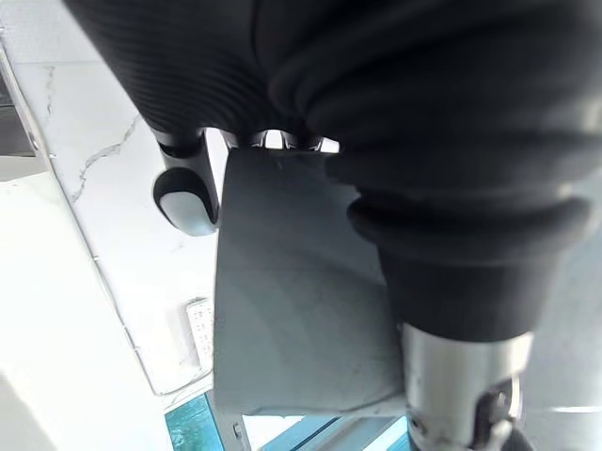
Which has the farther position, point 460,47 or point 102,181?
point 102,181

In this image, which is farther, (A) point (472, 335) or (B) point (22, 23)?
(B) point (22, 23)

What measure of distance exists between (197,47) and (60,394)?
34.9 cm

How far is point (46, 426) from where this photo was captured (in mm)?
219

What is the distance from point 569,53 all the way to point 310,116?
0.045 meters

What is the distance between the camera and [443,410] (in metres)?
0.070

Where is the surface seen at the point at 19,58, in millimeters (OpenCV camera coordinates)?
(-480, -295, 465)

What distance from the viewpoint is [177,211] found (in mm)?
110

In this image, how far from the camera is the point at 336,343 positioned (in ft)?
0.252

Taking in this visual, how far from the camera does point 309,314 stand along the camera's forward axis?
7.7 cm

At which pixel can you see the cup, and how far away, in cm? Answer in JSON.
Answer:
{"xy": [301, 300], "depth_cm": 7.7}

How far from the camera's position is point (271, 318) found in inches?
2.97

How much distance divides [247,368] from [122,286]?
2.315ft

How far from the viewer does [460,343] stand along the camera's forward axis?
0.209 ft

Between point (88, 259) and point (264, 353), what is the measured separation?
67.8 centimetres

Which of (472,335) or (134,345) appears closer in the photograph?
(472,335)

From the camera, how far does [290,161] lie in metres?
0.088

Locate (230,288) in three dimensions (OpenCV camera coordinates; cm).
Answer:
(-2.1, 1.4, 7.7)
